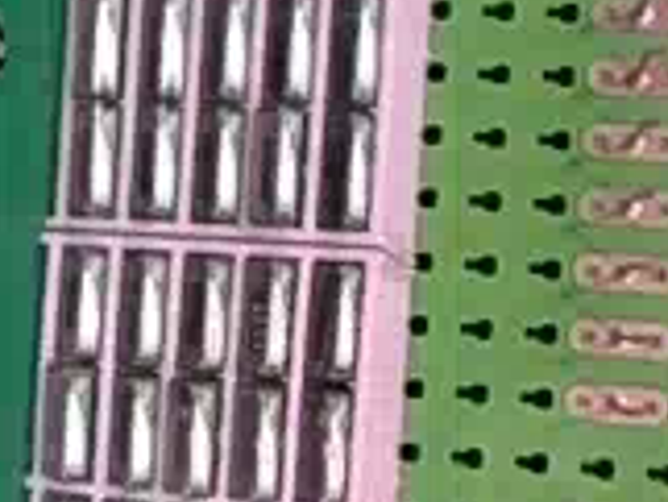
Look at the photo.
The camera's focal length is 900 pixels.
**If you stretched a string from the point at (x=126, y=259) straight to the point at (x=454, y=350), how long would it be in cm? Tell me briefly.**
Approximately 25.7 centimetres.

**From the camera's point of view, is the point at (x=529, y=64) more than 100 centimetres away?**
no

**Which is further off, the point at (x=454, y=350) or the point at (x=126, y=259)? Answer in a sentence.**
The more distant is the point at (x=454, y=350).

**Which is nearest the camera out of the point at (x=242, y=487) and the point at (x=495, y=441)? Answer in a sentence.**
The point at (x=242, y=487) is closer to the camera.

**Depth of the point at (x=47, y=280) from the viewer in cm? Tell me briefly.**
60.0 centimetres or so.

